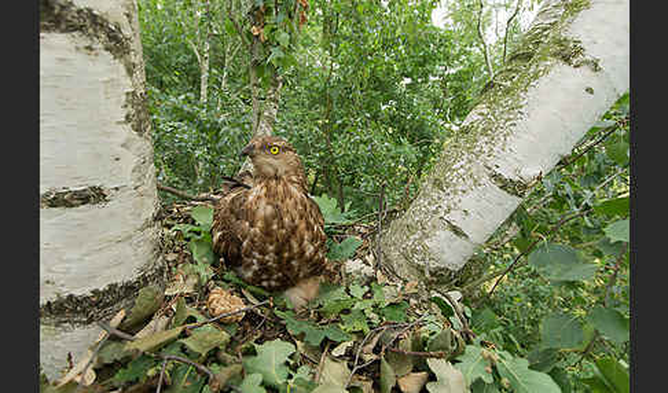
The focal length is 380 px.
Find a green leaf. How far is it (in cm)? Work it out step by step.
Location: (312, 330)
Edge pixels: (275, 312), (351, 338)
Apparent size = sqrt((351 - 275)^2 + (338 - 312)^2) = 80 px
Actual size ≈ 10.8 cm
Depth = focal length * actual size / apparent size = 380 * 10.8 / 80 = 51.3 cm
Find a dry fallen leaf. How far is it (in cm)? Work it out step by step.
Location: (88, 357)
Edge pixels: (59, 386), (124, 309)
Apparent size = sqrt((124 - 59)^2 + (386 - 309)^2) = 101 px
Actual size ≈ 10.2 cm
Depth = focal length * actual size / apparent size = 380 * 10.2 / 101 = 38.4 cm
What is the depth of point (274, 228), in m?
0.626
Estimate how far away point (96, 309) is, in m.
0.430
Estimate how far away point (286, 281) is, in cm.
63.2
